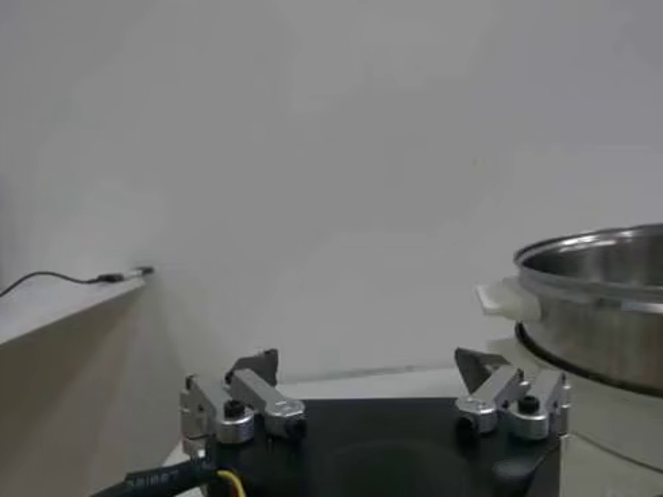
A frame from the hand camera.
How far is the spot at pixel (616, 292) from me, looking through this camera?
28.4cm
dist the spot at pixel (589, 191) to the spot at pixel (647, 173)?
8.6cm
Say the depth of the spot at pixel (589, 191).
66.4cm
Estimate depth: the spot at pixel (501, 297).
37.9cm
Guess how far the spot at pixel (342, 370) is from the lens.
74.7cm
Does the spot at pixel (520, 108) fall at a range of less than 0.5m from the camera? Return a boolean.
false
